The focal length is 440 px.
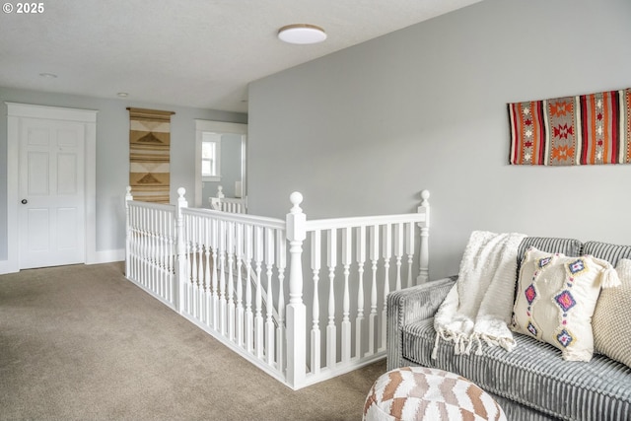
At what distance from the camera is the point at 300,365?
2434 mm

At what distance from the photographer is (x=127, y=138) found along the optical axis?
20.5 feet

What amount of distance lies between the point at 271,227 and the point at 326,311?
166cm

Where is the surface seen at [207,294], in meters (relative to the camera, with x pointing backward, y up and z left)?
(-3.36, -0.64, 0.83)

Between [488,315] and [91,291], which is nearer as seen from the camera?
[488,315]

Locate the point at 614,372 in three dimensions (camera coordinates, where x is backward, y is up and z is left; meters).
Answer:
(-1.65, -0.61, -1.13)

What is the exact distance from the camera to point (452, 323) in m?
2.11

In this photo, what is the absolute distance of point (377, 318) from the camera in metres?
2.97

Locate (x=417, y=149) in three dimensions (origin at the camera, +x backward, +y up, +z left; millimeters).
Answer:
(-3166, 443, -740)

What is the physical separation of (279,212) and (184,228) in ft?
3.83

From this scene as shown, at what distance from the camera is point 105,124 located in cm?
605

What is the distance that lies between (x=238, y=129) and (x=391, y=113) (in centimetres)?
434

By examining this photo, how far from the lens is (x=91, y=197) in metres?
6.00

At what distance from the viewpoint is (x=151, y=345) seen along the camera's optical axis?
121 inches

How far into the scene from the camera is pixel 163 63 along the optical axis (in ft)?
13.6

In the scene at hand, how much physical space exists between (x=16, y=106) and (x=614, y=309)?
6291 mm

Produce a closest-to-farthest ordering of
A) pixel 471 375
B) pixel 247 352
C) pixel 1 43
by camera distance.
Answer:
pixel 471 375
pixel 247 352
pixel 1 43

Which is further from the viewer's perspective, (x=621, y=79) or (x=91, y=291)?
(x=91, y=291)

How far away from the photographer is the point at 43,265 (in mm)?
5734

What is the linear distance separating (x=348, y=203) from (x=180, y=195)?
146 centimetres

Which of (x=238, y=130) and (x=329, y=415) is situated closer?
(x=329, y=415)

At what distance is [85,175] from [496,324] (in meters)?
5.66

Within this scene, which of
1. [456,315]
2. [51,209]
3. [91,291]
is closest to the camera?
[456,315]
